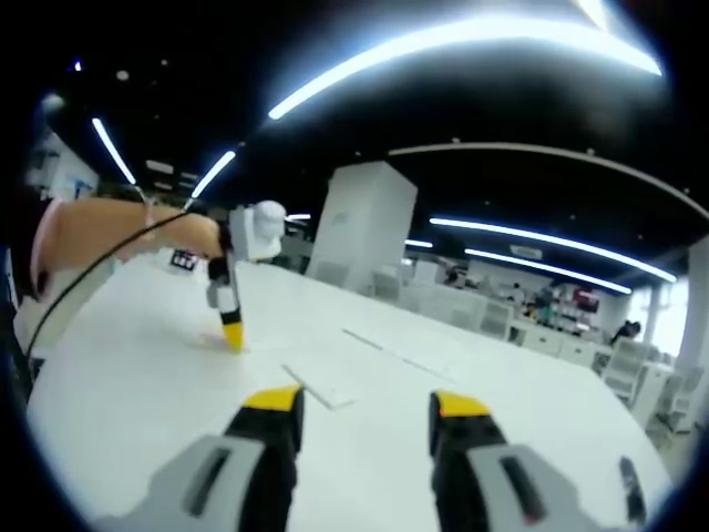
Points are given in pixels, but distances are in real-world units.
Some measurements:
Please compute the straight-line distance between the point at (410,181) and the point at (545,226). 9.3 feet
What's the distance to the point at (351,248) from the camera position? 10.4 feet
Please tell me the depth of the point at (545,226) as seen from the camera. 11.2 feet
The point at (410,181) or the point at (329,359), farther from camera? the point at (410,181)
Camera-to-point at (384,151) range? 9.8 feet
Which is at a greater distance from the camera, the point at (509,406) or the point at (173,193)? the point at (173,193)
